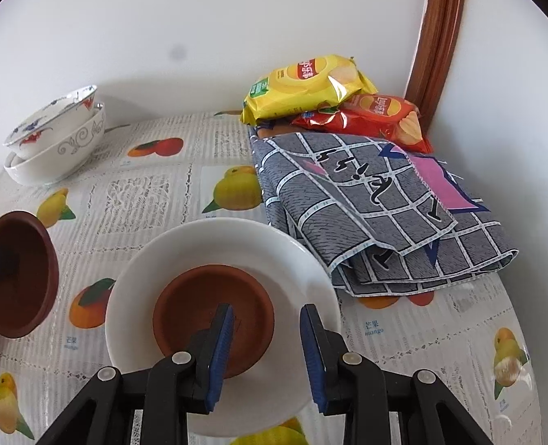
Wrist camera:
How far is the white plate @ (221,254) from where the picture was taken?
A. 0.083 m
B. 0.156 m
C. 0.023 m
D. 0.044 m
B.
From the camera, how far is the folded grey checked cloth @ (376,209)?
A. 0.428 m
B. 0.215 m
B.
Find the difference in distance from the camera, the spot at (390,130) versus the spot at (448,216).
A. 0.044 m
B. 0.082 m
B.
Let me know the depth of the spot at (100,137).
A. 0.572 m
B. 1.100 m
C. 0.297 m
D. 2.116 m
C.
Measured from the camera, is the spot at (202,209) farther than the spot at (319,184)?
A. Yes
B. No
A.
Give me the depth of the spot at (139,219).
A. 0.611 m
B. 0.374 m
C. 0.229 m
C.
